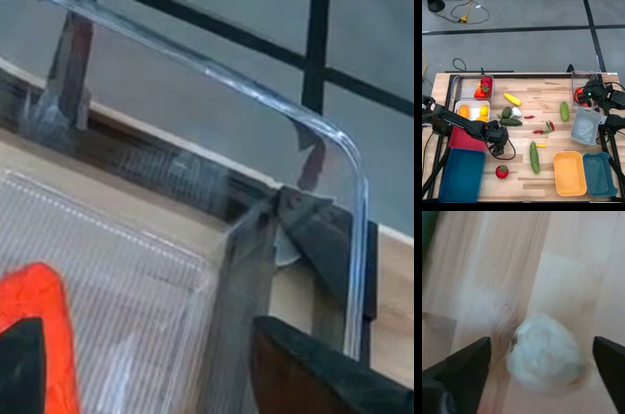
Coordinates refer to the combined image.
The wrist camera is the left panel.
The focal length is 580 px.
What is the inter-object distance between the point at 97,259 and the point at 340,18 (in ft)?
6.580

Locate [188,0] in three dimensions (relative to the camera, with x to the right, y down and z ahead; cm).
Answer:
(-6.7, -62.3, 182.7)

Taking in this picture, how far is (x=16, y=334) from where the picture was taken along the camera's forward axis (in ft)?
0.296

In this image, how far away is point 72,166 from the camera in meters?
0.296

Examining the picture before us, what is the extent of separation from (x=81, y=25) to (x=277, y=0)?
6.272 feet

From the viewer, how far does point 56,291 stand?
22.3 cm

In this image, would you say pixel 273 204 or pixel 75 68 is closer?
pixel 75 68

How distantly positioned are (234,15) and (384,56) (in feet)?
1.792

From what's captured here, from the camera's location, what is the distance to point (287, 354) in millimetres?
91

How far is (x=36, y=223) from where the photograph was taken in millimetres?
273

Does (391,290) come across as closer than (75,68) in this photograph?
No

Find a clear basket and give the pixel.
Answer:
[54,136]

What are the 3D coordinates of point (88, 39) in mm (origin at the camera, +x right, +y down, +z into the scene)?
(-47, -66, 230)

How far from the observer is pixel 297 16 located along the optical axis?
2017 mm

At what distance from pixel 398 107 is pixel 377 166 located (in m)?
0.301

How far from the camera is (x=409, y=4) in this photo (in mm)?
2348

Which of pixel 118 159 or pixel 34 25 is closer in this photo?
pixel 34 25

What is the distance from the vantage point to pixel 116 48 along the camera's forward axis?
0.756 ft
